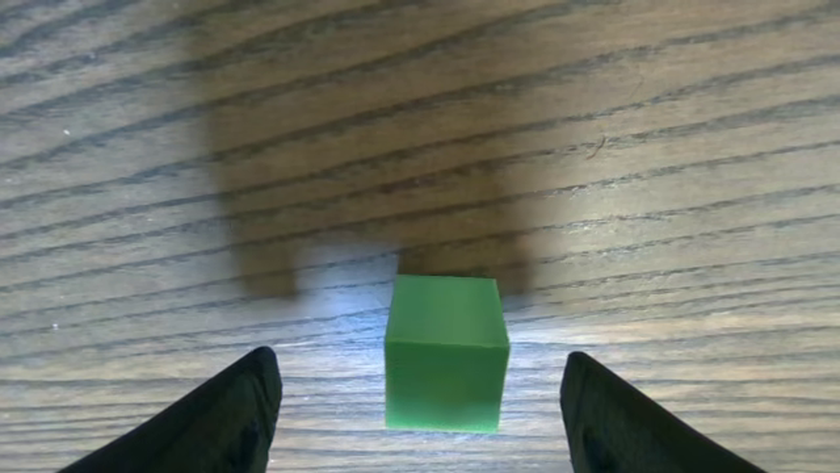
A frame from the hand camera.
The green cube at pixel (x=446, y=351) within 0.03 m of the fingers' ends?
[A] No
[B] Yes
[B]
